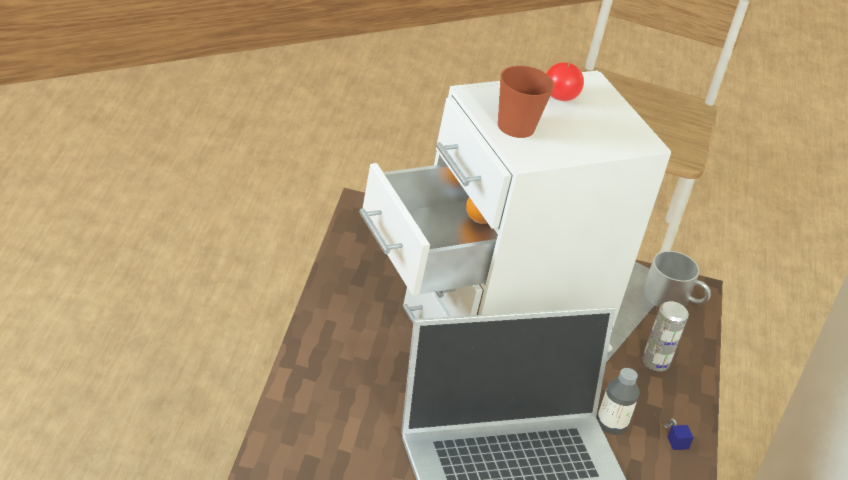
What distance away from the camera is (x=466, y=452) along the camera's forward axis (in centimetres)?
244.0

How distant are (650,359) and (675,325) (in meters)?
0.098

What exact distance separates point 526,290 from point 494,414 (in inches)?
8.80

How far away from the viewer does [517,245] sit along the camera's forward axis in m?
2.365

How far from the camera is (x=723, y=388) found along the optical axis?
13.520ft

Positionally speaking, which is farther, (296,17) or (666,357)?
(296,17)

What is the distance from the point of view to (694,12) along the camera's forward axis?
4272 millimetres

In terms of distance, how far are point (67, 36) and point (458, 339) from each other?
2719 millimetres

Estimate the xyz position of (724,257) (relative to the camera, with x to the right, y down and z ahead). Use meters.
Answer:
(0.951, 0.055, 4.606)

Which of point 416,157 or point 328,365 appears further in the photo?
point 416,157

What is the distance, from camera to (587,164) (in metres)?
2.311

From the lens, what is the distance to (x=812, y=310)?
446.8 centimetres

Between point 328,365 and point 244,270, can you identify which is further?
point 244,270

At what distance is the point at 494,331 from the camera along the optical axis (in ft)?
7.910

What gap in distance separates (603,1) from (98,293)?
5.561ft

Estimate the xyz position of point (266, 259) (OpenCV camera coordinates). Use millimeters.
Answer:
(-458, 57, 4230)

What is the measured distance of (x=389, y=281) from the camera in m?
2.772

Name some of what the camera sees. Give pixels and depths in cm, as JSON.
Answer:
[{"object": "laptop", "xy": [509, 396], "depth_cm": 248.2}, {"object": "block", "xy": [680, 437], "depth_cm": 252.7}]
